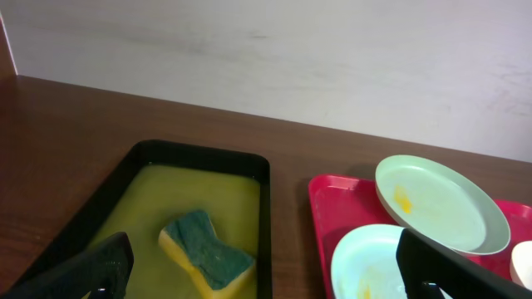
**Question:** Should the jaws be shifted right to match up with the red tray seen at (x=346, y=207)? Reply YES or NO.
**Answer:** YES

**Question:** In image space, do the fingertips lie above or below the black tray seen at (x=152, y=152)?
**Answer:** In the image, the fingertips are below the black tray seen at (x=152, y=152).

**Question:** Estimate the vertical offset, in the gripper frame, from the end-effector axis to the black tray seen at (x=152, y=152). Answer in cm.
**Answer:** Go 10.1 cm down.

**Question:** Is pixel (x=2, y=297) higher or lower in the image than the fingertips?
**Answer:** Pixel (x=2, y=297) is lower in the image.

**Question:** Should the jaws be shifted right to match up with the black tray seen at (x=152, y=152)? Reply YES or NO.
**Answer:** NO

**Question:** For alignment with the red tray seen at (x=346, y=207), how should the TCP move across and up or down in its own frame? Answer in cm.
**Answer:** Go 11.4 cm right and 17.3 cm down.

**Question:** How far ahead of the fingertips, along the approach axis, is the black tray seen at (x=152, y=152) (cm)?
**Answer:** Close to 27.4 cm.

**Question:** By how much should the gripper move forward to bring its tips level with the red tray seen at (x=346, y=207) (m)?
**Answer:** 0.243 m along the approach axis.

